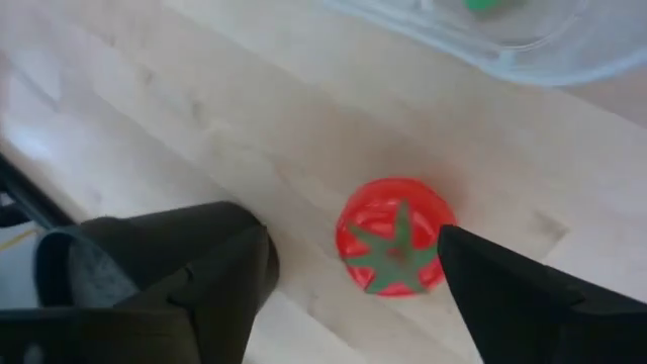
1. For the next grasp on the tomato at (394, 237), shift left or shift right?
Right, no doubt.
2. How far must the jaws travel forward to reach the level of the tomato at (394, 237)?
0.9in along the approach axis.
